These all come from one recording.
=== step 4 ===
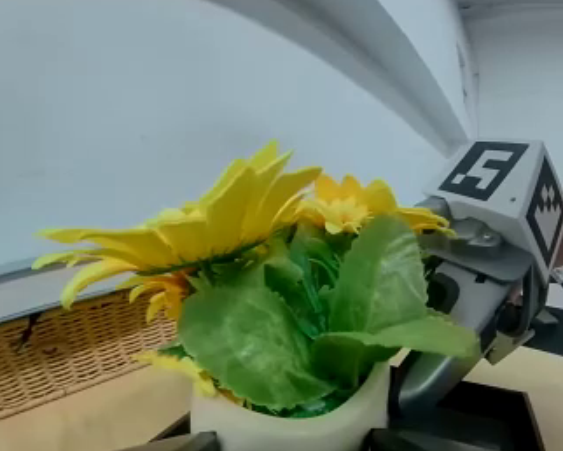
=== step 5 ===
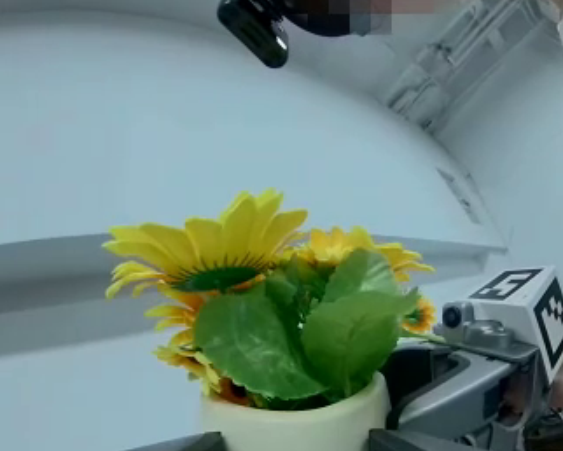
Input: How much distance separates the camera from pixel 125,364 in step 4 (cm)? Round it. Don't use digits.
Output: Twenty-three centimetres.
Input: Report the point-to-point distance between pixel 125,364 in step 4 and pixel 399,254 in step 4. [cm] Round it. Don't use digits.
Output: Twenty-eight centimetres.
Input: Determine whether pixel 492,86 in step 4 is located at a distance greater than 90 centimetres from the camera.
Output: Yes.
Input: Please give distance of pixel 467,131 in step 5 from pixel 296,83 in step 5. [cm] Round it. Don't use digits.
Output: Two hundred twenty-five centimetres.
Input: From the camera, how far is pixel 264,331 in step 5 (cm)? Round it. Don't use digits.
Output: Nine centimetres.
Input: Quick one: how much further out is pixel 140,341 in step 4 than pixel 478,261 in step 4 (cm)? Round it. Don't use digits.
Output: Eleven centimetres.
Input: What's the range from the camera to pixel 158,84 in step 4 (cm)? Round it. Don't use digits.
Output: Forty-two centimetres.
